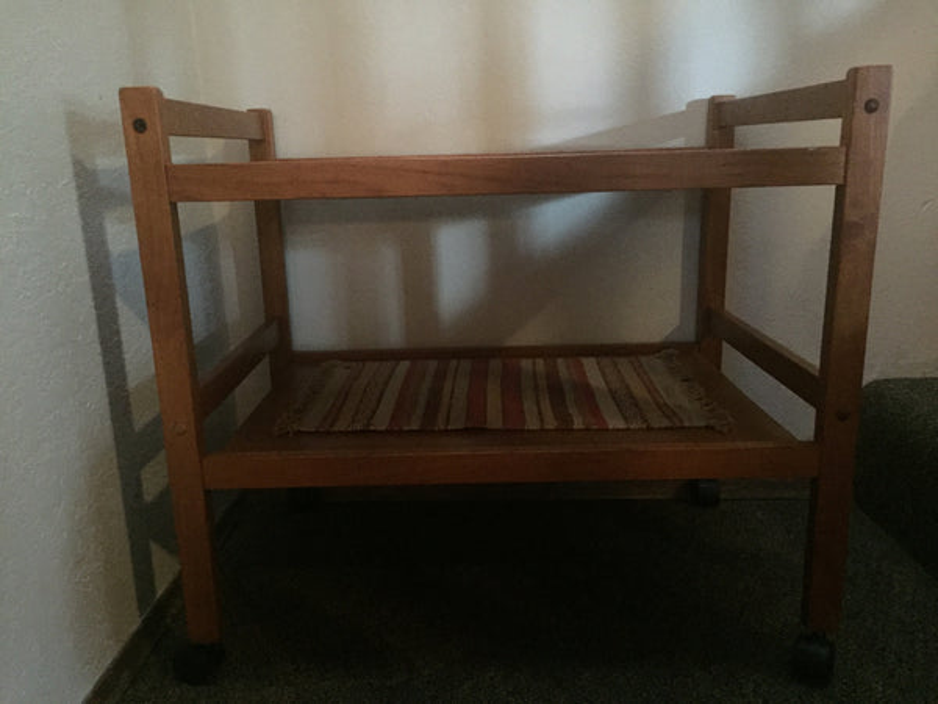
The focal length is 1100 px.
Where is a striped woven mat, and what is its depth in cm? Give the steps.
Location: (504, 395)
Opposite edges: (282, 416), (719, 410)
Apparent size = sqrt((719 - 282)**2 + (416 - 410)**2) = 437 px
True size ~ 49.8 cm
Distance from the camera = focal length * true size / apparent size = 1100 * 49.8 / 437 = 125.4 cm
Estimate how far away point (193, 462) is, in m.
1.071
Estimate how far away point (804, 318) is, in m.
1.453
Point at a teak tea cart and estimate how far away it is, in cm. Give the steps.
Location: (515, 448)
Opposite edges: (152, 335), (865, 316)
Apparent size = sqrt((865 - 152)**2 + (335 - 316)**2) = 713 px
True size ~ 69.5 cm
Distance from the camera = focal length * true size / apparent size = 1100 * 69.5 / 713 = 107.2 cm
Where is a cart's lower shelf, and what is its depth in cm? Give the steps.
Location: (510, 448)
Opposite edges: (205, 462), (815, 443)
Apparent size = sqrt((815 - 205)**2 + (462 - 443)**2) = 610 px
True size ~ 59.8 cm
Distance from the camera = focal length * true size / apparent size = 1100 * 59.8 / 610 = 107.8 cm
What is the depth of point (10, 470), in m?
0.975
